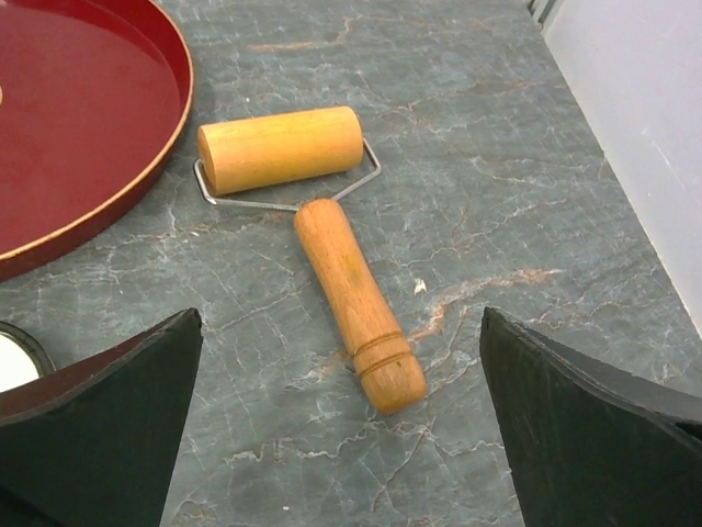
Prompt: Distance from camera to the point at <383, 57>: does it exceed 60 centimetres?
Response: no

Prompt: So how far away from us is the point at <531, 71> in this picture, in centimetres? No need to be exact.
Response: Estimated at 44 centimetres.

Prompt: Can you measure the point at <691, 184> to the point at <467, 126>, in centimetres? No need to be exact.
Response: Just about 18 centimetres.

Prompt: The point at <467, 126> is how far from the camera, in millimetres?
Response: I'd say 374 millimetres.

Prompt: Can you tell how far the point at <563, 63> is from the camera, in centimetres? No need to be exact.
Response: Roughly 50 centimetres from the viewpoint.

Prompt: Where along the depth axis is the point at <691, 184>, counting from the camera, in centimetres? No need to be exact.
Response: That's 36 centimetres.

